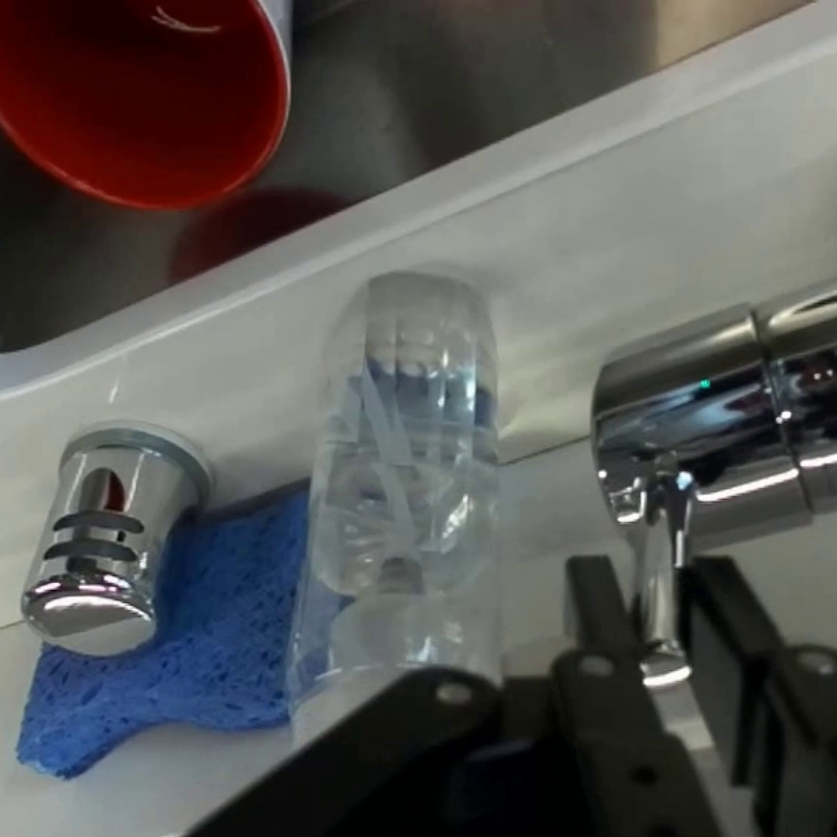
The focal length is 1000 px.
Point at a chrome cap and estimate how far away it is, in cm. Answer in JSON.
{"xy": [106, 545], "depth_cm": 27.3}
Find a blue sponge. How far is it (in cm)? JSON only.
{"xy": [227, 612], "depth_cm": 28.9}
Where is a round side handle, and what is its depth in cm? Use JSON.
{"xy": [688, 409], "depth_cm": 19.7}
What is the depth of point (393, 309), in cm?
24.7
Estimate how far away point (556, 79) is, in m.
0.262
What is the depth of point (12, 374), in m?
0.291
